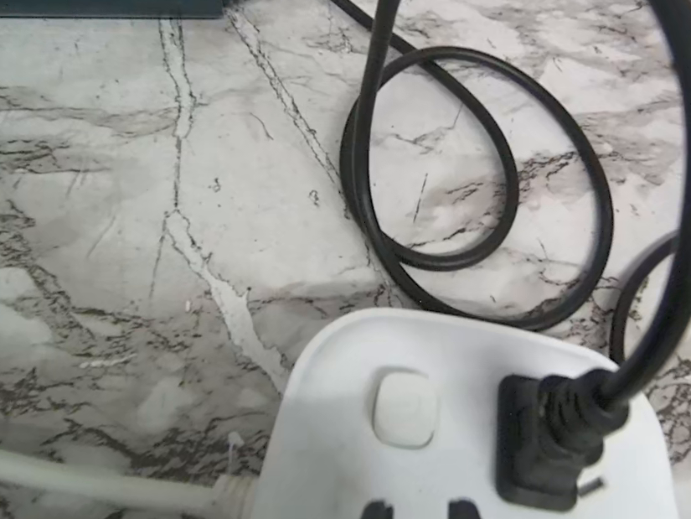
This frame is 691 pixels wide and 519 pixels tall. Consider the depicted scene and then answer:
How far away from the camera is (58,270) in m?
0.169

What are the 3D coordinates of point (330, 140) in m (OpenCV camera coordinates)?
(-0.004, -0.039, 0.195)

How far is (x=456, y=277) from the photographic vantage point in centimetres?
17.5

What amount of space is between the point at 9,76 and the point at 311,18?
0.107 metres

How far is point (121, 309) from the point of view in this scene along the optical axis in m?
0.165

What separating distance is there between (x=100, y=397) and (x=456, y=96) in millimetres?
147

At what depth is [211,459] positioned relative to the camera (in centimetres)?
15.0

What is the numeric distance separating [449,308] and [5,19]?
184mm

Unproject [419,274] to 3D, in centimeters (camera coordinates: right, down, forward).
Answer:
(2.4, 0.4, 17.5)

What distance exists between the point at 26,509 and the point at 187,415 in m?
0.038

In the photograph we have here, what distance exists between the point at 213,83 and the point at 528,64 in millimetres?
125

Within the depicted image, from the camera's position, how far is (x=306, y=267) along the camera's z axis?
17.4cm

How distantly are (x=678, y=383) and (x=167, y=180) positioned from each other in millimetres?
169

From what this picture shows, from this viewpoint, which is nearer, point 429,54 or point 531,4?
point 429,54

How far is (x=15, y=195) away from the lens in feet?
0.586

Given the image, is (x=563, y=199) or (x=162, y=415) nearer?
(x=162, y=415)

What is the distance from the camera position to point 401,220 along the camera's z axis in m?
0.182

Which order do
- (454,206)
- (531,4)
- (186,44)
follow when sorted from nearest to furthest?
(454,206) → (186,44) → (531,4)

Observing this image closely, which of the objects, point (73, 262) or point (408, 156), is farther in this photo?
point (408, 156)

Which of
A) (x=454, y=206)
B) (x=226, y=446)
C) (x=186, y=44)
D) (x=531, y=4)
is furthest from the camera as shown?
(x=531, y=4)

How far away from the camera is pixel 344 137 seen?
192 mm

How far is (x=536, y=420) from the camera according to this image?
109mm

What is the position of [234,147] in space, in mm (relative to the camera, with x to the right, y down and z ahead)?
(-36, -36, 191)
